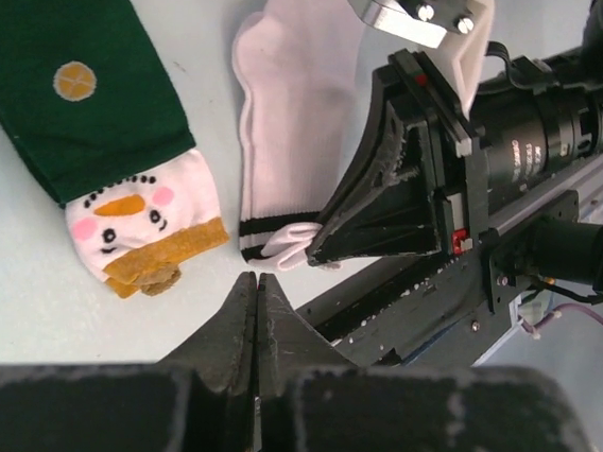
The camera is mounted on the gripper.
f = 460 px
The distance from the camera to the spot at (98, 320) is 0.23 m.
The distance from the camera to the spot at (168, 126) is 0.22 m.
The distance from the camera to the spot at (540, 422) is 0.03 m.
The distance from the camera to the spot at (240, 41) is 0.26 m.
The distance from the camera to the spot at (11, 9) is 0.18 m.
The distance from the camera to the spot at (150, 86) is 0.21 m.
